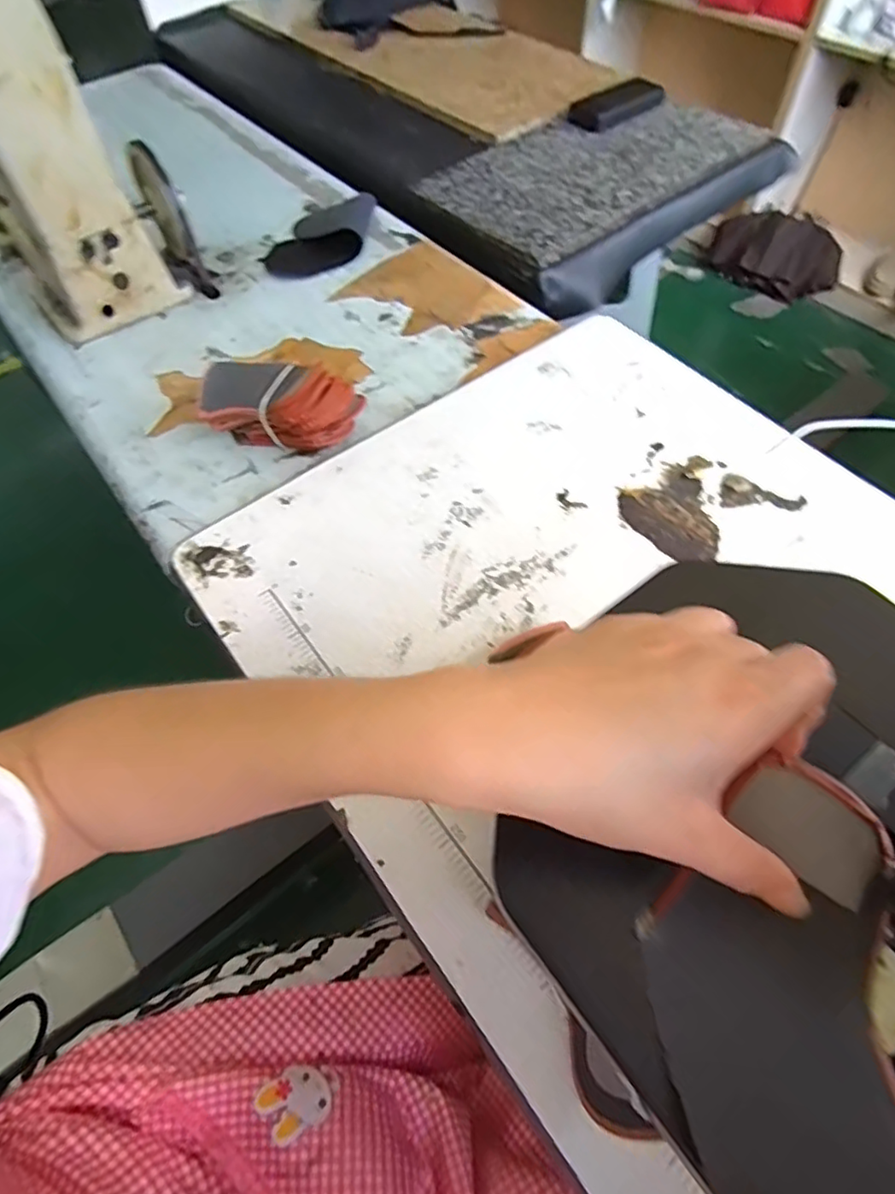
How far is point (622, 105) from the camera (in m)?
0.965
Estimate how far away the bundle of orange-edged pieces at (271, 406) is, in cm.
58.6
